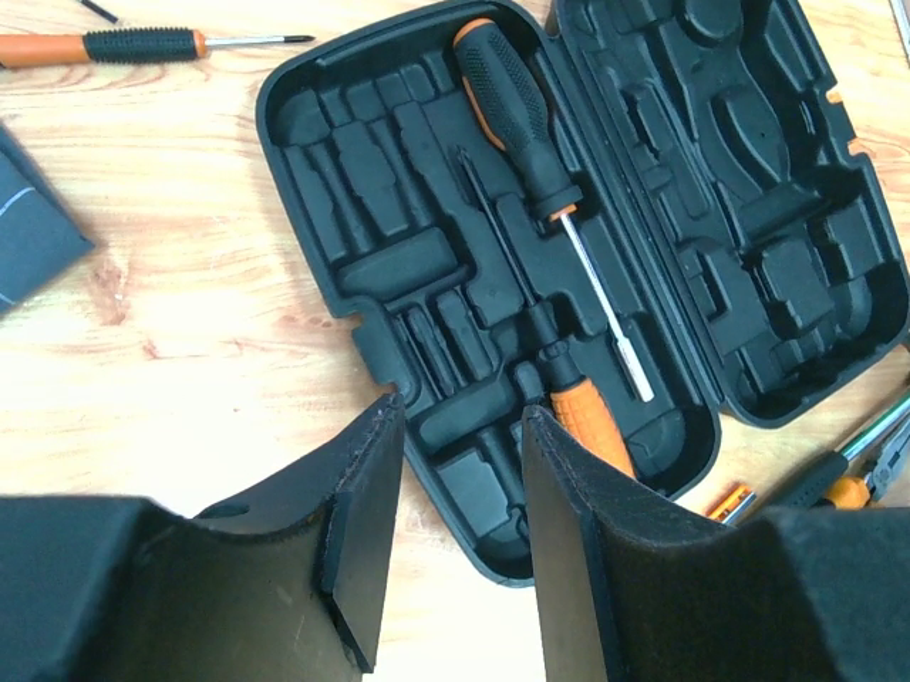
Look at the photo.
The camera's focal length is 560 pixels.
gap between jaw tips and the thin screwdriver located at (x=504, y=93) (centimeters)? 17.0 cm.
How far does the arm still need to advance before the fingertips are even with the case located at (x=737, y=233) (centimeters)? 16.6 cm.
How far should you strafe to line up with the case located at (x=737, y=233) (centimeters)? 14.9 cm to the right.
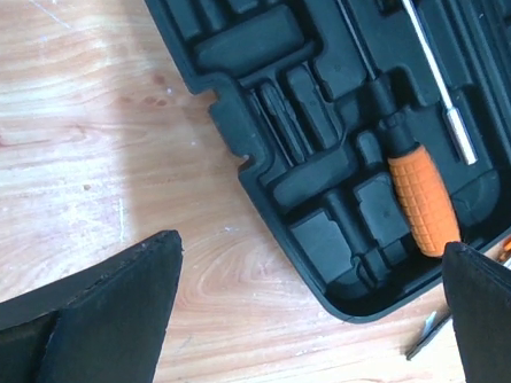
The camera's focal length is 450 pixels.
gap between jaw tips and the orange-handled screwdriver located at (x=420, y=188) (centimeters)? 10.8 cm.
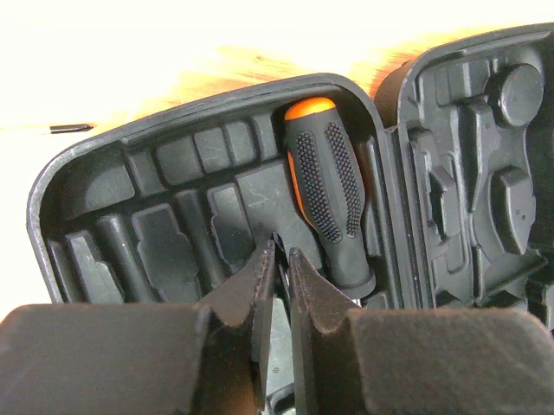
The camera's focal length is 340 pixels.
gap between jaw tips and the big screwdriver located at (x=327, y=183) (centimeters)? 3.7 cm.
